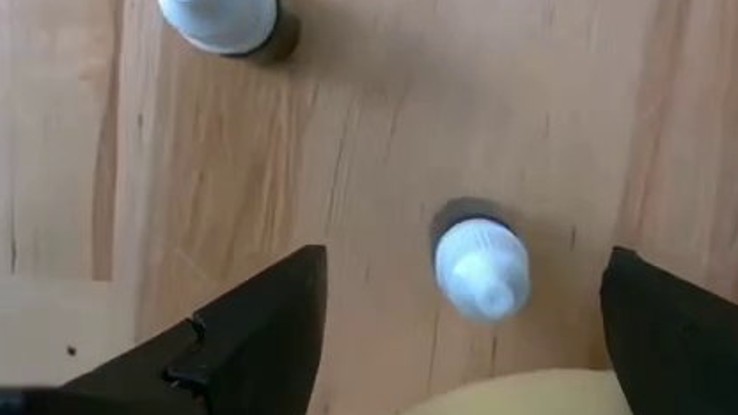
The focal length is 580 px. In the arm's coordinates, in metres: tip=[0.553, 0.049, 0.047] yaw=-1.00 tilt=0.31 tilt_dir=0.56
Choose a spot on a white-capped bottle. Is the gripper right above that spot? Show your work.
White-capped bottle: pixel (483, 266)
Where the gripper would land: (476, 278)
Gap right in the picture ≈ 0.000 m
Gap up in the picture ≈ 0.005 m
Picture right, in the arm's axes = (cos(yaw), sin(yaw)) = (cos(-1.00), sin(-1.00)) = (0.540, -0.841)
Picture up, in the arm's axes = (-sin(yaw), cos(yaw)) = (0.841, 0.540)
Move = gap right × picture right + gap up × picture up = 0.000 × (0.540, -0.841) + 0.005 × (0.841, 0.540) = (0.004, 0.003) m
Target = tip + move = (0.553, 0.049) + (0.004, 0.003) = (0.557, 0.052) m
Length of the move = √(0.004² + 0.003²) = 0.005 m
Lined up (within 0.02 m)? 0.005 < 0.02, so yes
